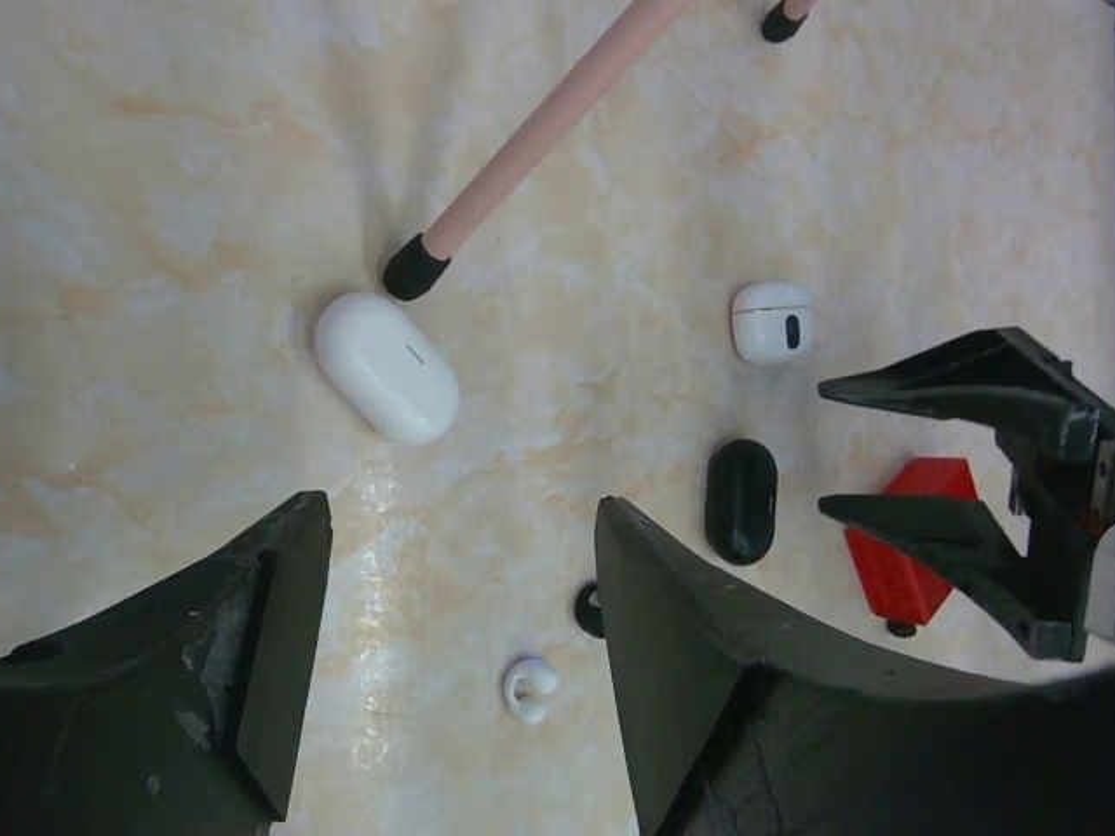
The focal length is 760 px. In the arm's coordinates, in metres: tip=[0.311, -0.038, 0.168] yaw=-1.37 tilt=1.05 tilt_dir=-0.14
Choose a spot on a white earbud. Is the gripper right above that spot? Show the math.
White earbud: pixel (528, 683)
Where the gripper would land: (249, 499)
Offset right in the picture ≈ 0.126 m
Offset up in the picture ≈ -0.083 m
Picture right, in the arm's axes = (cos(yaw), sin(yaw)) = (cos(-1.37), sin(-1.37)) = (0.199, -0.980)
Picture up, in the arm's axes = (-sin(yaw), cos(yaw)) = (0.980, 0.199)
Move = offset right × picture right + offset up × picture up = 0.126 × (0.199, -0.980) + (-0.083) × (0.980, 0.199) = (-0.056, -0.140) m
Target = tip + move = (0.311, -0.038) + (-0.056, -0.140) = (0.255, -0.178) m
Length of the move = √((-0.056)² + (-0.140)²) = 0.151 m
Lined up (within 0.02 m)? 0.151 ≥ 0.02, so no
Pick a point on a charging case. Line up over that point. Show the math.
Charging case: pixel (385, 366)
Where the gripper would land: (249, 499)
Offset right in the picture ≈ 0.043 m
Offset up in the picture ≈ 0.049 m
Picture right, in the arm's axes = (cos(yaw), sin(yaw)) = (cos(-1.37), sin(-1.37)) = (0.199, -0.980)
Picture up, in the arm's axes = (-sin(yaw), cos(yaw)) = (0.980, 0.199)
Move = offset right × picture right + offset up × picture up = 0.043 × (0.199, -0.980) + 0.049 × (0.980, 0.199) = (0.057, -0.032) m
Target = tip + move = (0.311, -0.038) + (0.057, -0.032) = (0.368, -0.070) m
Length of the move = √(0.057² + (-0.032)²) = 0.065 m
Already lined up (within 0.02 m)? 0.065 ≥ 0.02, so no
